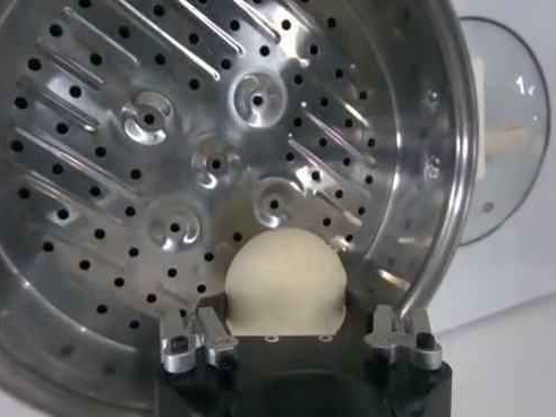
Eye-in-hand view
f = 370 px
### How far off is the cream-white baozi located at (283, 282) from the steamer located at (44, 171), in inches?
6.3 in

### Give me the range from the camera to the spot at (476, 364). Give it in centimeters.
46.8 cm

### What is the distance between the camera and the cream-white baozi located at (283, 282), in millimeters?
221 mm

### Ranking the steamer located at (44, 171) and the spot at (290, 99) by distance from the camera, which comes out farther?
the spot at (290, 99)

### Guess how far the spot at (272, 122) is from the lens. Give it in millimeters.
259 mm

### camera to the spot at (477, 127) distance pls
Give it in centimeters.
22.6 cm

